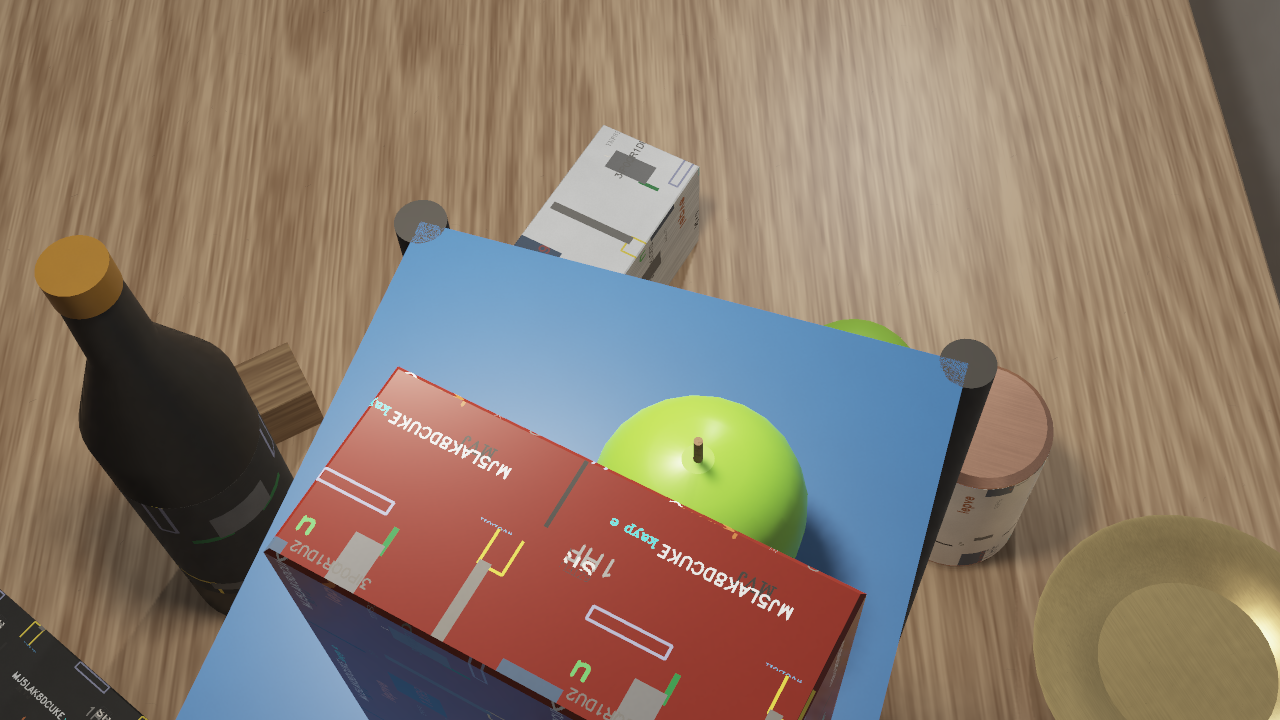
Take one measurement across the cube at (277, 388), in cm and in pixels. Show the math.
Physical span ≈ 5.2 cm
Edge pixels: (260, 354), (299, 432)
Apparent span = √((299 − 260)² + (432 − 354)²) = 87 px
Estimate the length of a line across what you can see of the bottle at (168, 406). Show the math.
Physical span ≈ 7.4 cm
Edge pixels: (98, 460), (230, 360)
Apparent span = √((230 − 98)² + (460 − 360)²) = 166 px
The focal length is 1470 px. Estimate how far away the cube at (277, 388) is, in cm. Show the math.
Distance from the camera = focal length × physical span ÷ apparent span = 1470 × 5.2 ÷ 87 = 87.9 cm
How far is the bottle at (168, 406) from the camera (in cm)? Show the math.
Distance from the camera = focal length × physical span ÷ apparent span = 1470 × 7.4 ÷ 166 = 65.5 cm
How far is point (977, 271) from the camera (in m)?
0.941
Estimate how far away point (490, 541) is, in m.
0.232
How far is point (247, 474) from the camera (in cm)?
71.9
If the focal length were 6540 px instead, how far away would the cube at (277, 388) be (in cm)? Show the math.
Distance from the camera = focal length × physical span ÷ apparent span = 6540 × 5.2 ÷ 87 = 390.9 cm
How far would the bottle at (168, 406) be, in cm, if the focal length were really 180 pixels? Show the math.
Distance from the camera = focal length × physical span ÷ apparent span = 180 × 7.4 ÷ 166 = 8.0 cm
